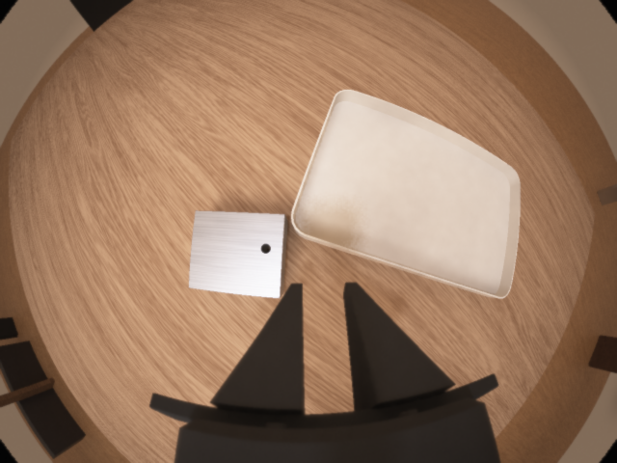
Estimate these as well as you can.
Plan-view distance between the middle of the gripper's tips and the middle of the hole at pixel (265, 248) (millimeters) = 46
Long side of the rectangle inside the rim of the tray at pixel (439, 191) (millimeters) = 251
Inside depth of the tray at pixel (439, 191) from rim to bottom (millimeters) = 19
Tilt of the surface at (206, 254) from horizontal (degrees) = 0
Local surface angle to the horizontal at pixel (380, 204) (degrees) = 0
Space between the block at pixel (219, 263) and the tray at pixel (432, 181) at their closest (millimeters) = 4
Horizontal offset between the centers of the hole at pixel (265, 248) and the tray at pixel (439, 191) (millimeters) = 169
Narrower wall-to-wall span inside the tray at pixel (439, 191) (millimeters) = 161
